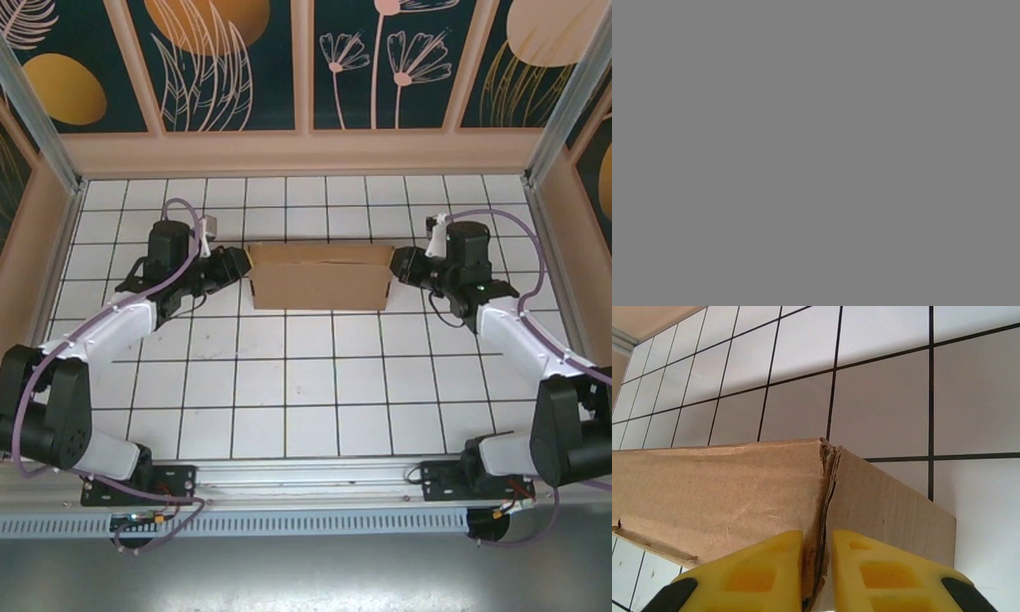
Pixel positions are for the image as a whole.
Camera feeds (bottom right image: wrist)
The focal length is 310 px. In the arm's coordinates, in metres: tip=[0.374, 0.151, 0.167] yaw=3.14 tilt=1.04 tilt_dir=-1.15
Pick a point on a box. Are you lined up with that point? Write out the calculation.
Box: at (711, 485)
Going straight down, the gripper lands at: (819, 547)
Offset right in the image ≈ -0.053 m
Offset up in the image ≈ 0.028 m
Image right, in the arm's axes = (cos(yaw), sin(yaw)) = (cos(3.14), sin(3.14)) = (-1.000, 0.002)
Image up, in the arm's axes = (-sin(yaw), cos(yaw)) = (-0.002, -1.000)
Move = offset right × image right + offset up × image up = -0.053 × (-1.000, 0.002) + 0.028 × (-0.002, -1.000) = (0.053, -0.028) m
Goal = tip + move = (0.374, 0.151) + (0.053, -0.028) = (0.427, 0.123) m
Distance to move = √(0.053² + (-0.028)²) = 0.060 m
Lined up (within 0.02 m)? 0.060 ≥ 0.02, so no
